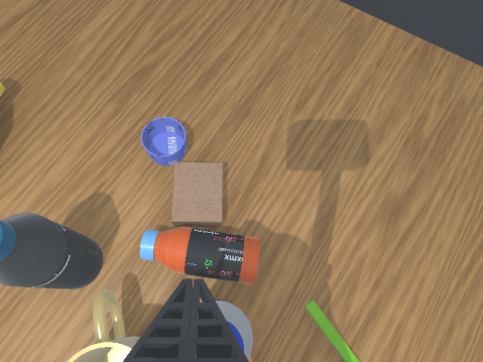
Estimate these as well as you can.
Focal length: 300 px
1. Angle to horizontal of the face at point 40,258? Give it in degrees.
around 61 degrees
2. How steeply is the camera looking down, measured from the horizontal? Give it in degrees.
around 68 degrees
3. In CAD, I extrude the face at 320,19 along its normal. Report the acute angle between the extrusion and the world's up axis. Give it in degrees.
around 0 degrees
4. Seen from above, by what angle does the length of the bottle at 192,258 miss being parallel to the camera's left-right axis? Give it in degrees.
around 7 degrees
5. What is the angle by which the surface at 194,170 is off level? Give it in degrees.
around 0 degrees
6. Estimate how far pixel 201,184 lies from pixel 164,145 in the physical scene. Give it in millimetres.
around 74 millimeters
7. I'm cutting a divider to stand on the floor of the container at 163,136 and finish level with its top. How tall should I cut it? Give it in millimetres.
around 26 millimeters
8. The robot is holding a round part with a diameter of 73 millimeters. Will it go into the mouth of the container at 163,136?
no
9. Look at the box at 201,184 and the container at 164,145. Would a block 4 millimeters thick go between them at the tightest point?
yes
